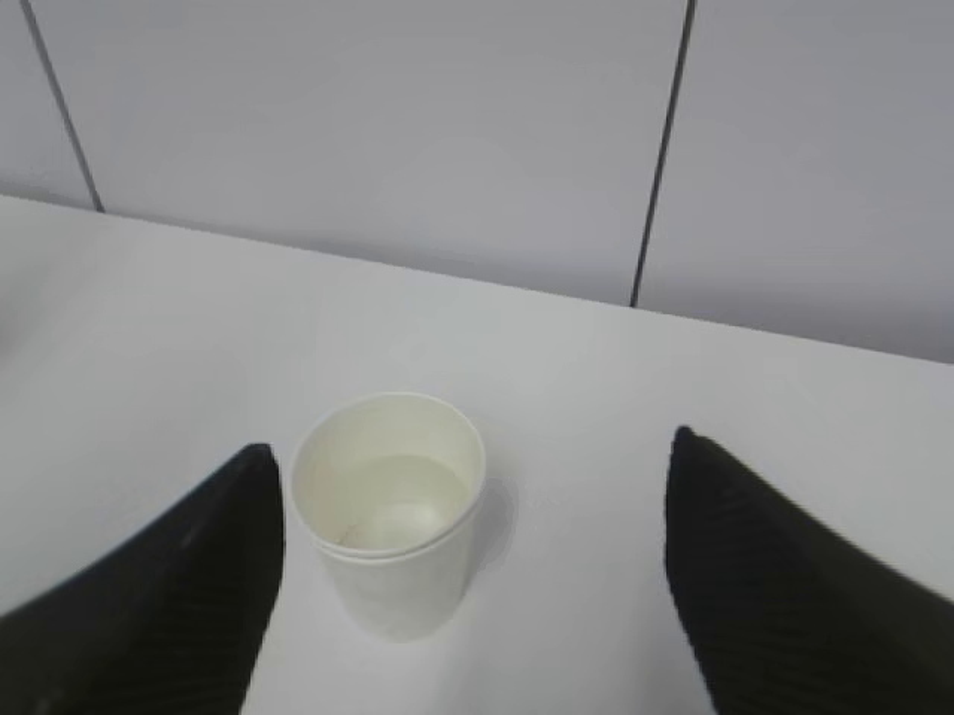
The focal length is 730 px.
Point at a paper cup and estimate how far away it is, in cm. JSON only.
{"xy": [389, 475], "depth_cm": 32.2}
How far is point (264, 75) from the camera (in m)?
0.458
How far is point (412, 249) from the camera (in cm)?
51.8
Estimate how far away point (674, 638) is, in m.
0.311
